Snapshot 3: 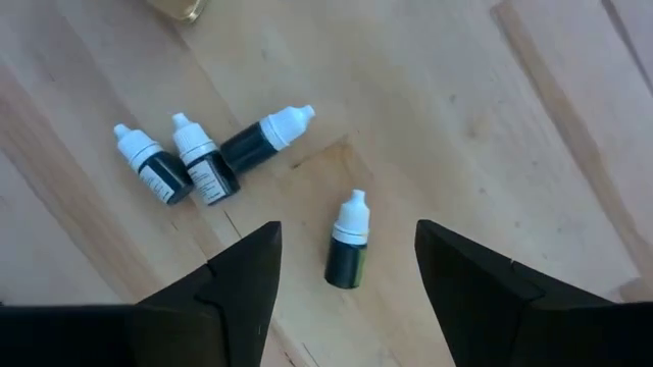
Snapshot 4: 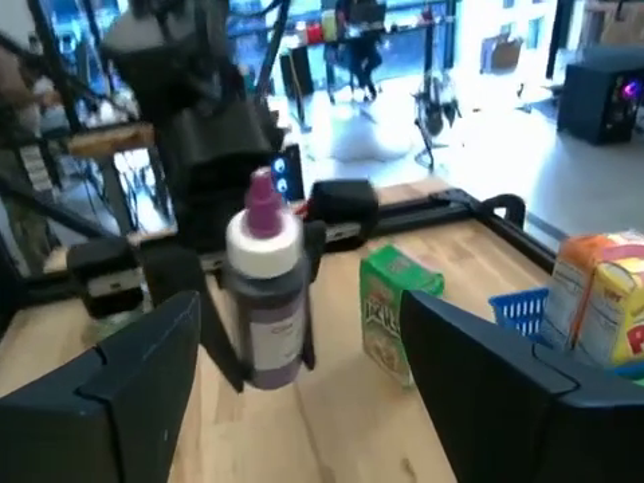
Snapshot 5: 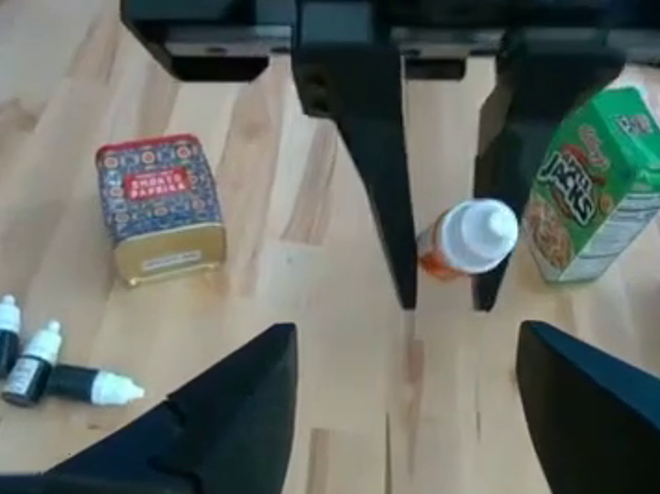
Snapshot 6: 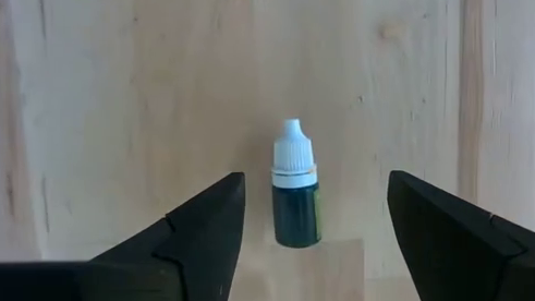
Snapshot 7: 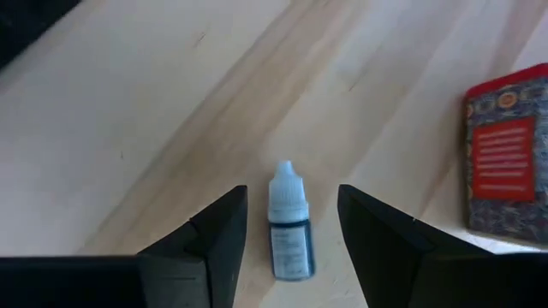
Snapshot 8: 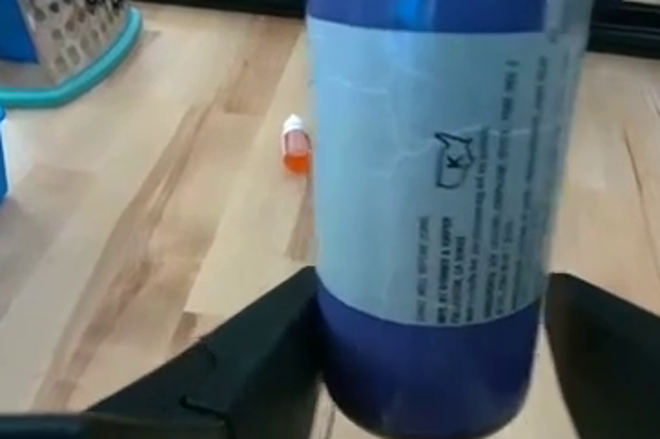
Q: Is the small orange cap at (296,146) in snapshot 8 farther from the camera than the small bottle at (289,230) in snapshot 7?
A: Yes.
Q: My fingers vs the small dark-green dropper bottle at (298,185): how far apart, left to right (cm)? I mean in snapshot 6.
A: 0.8 left
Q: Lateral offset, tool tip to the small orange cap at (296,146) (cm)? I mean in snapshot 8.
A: 6.9 left
